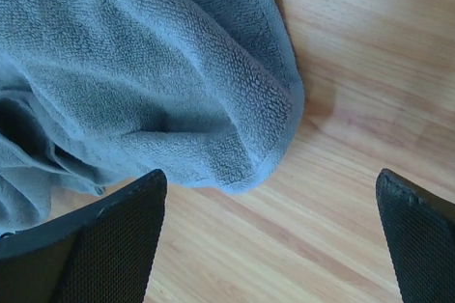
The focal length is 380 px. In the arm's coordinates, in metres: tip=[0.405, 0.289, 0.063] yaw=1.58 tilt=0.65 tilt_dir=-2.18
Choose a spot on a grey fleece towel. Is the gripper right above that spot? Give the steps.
Grey fleece towel: pixel (131, 53)
Spot straight below the gripper: (319, 130)
Error right in the picture ≈ -0.077 m
Error up in the picture ≈ 0.037 m
Picture right, in the arm's axes = (cos(yaw), sin(yaw)) = (cos(1.58), sin(1.58)) = (-0.009, 1.000)
Picture up, in the arm's axes = (-sin(yaw), cos(yaw)) = (-1.000, -0.009)
Move = error right * picture right + error up * picture up = -0.077 * (-0.009, 1.000) + 0.037 * (-1.000, -0.009) = (-0.036, -0.077) m
Goal = tip + move = (0.405, 0.289) + (-0.036, -0.077) = (0.369, 0.212) m
Length of the move = sqrt((-0.036)^2 + (-0.077)^2) = 0.085 m
Lined up (within 0.02 m)? 0.085 >= 0.02, so no
